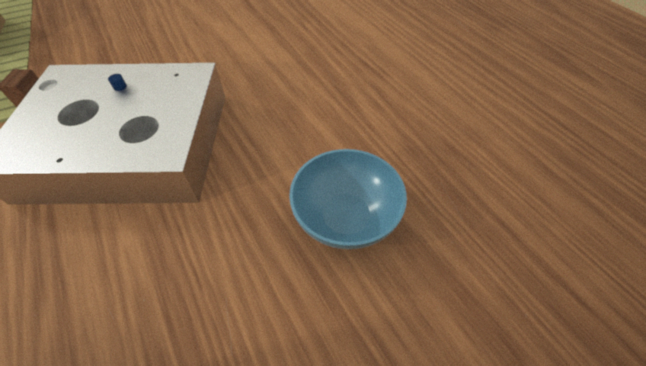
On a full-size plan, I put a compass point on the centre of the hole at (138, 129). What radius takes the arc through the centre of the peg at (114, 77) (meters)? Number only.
0.081
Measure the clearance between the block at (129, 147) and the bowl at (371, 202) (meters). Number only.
0.100
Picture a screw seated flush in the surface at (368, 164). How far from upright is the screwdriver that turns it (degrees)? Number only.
69
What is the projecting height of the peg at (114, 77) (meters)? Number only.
0.013
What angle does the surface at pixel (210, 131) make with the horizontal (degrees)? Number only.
90
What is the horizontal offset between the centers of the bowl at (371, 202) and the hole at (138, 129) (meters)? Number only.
0.224
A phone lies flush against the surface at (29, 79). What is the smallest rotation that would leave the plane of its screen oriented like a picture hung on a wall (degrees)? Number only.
1
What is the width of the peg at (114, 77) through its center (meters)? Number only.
0.015
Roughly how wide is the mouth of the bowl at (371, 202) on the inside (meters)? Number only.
0.103
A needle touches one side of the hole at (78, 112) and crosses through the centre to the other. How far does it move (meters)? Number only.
0.042
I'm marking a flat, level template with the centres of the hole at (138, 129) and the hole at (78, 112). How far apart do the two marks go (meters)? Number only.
0.078
